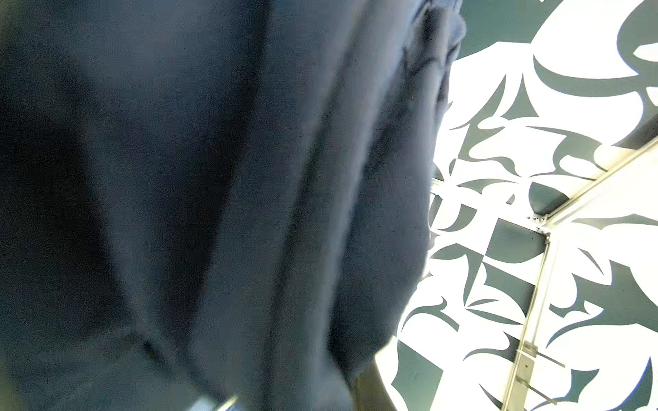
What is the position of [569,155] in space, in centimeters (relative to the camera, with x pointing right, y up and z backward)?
(49.5, 8.3, -48.8)

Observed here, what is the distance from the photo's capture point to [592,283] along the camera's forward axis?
2.012 ft

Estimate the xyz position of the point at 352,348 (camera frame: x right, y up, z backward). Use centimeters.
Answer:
(0.5, -4.4, -7.2)

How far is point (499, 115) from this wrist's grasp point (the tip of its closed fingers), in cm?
57.8

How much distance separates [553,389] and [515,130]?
0.591 meters

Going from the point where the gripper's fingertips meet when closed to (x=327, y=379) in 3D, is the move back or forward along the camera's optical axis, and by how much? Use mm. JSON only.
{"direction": "back", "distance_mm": 31}

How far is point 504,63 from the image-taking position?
0.412 metres

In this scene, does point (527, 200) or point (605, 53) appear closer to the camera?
point (605, 53)

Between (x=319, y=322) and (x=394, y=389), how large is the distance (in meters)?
0.750

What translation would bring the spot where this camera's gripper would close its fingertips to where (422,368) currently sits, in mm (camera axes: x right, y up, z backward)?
(242, -395, -548)

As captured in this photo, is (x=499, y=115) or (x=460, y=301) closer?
(x=499, y=115)

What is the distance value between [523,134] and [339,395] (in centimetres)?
62.8

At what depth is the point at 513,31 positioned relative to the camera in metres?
0.367

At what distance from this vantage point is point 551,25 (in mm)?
338

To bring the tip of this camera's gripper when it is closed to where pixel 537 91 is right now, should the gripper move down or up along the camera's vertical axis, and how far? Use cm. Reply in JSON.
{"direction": "up", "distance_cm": 23.3}

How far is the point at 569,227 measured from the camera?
649 mm

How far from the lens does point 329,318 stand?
79 mm

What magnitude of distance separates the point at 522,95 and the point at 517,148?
0.142 meters

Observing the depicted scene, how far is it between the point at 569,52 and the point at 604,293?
612 mm

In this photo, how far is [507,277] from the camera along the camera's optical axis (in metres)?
0.672

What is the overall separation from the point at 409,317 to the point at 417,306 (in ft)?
0.135

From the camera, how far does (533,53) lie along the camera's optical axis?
0.376 metres

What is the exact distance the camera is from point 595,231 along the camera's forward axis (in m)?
0.620

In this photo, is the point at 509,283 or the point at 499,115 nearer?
the point at 499,115

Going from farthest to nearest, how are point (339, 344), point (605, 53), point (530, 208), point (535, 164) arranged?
point (530, 208) > point (535, 164) > point (605, 53) > point (339, 344)

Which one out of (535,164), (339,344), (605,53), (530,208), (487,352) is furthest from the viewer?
(530,208)

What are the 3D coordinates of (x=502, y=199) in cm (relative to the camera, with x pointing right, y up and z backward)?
(52.1, -0.6, -72.2)
